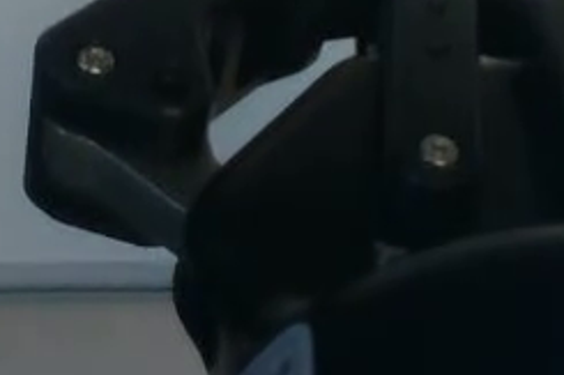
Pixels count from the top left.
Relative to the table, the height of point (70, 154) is 25.9 centimetres.
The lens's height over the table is 39.3 centimetres.
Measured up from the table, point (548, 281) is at 29.8 centimetres.
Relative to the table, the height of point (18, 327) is 0.0 centimetres.
